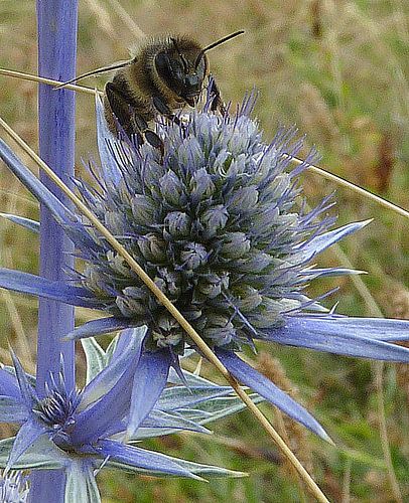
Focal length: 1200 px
open gripper how much for the honey bee?
The honey bee: about 6 mm.
What's the camera's distance to the honey bee?
Approximately 85 mm.
